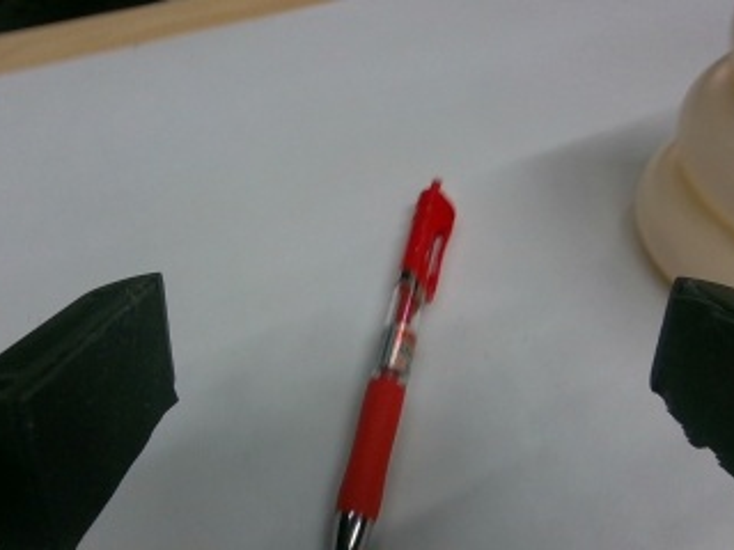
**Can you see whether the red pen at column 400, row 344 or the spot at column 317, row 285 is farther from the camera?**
spot at column 317, row 285

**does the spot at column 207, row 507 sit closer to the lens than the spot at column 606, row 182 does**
Yes.

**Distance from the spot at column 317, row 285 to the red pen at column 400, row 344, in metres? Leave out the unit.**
0.043

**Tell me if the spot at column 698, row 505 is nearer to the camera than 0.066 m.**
No.

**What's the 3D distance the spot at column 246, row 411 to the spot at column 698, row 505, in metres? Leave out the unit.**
0.134

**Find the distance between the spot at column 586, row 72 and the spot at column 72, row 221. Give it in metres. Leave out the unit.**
0.271

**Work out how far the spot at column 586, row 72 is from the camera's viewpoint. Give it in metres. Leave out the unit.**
0.277

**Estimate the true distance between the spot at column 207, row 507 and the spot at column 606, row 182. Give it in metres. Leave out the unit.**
0.202

